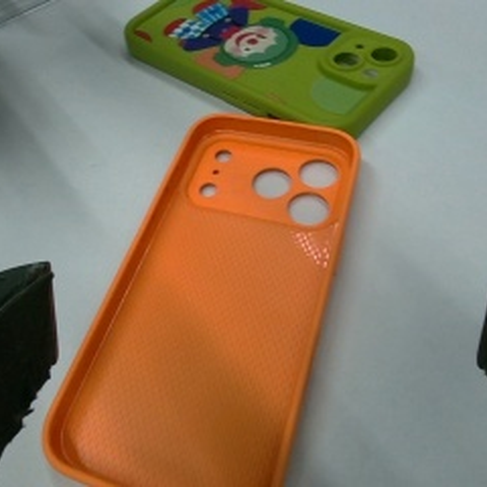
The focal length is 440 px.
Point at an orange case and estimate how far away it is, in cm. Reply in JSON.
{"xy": [220, 313], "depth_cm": 16.1}
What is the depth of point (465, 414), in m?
0.134
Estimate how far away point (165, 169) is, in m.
0.206
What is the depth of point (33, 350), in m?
0.071
